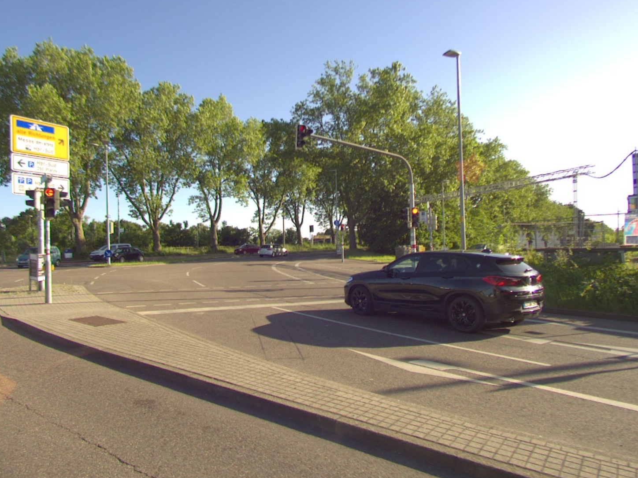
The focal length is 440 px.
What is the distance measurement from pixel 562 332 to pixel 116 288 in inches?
554

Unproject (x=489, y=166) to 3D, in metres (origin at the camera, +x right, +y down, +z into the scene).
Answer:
(25.05, -10.47, 68.00)

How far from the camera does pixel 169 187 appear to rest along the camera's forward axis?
57752mm

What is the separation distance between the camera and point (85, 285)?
17.1 meters

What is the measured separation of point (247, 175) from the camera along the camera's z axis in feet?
237

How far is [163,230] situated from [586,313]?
68.1 meters

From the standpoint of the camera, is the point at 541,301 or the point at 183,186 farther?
the point at 183,186

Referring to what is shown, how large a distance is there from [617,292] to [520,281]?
14.8ft

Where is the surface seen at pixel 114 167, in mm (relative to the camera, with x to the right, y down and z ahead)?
(-24868, -8483, 51389)

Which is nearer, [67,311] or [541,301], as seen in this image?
[541,301]

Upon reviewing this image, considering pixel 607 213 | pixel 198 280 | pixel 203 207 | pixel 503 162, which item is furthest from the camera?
pixel 503 162

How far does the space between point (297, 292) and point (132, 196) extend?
155ft

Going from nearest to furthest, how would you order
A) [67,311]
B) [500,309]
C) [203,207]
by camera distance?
[500,309] < [67,311] < [203,207]

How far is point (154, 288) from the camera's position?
52.4 feet

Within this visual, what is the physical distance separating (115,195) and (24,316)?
171 feet

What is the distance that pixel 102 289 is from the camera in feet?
51.2

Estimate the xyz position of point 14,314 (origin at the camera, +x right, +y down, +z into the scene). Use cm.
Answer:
(-679, 165, 921)

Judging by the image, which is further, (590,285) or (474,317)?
(590,285)

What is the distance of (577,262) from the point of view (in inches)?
521

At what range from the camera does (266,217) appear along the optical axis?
76.7 m

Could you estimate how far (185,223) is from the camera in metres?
71.5

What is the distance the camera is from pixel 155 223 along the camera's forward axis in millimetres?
56791

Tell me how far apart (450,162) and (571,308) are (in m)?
46.4
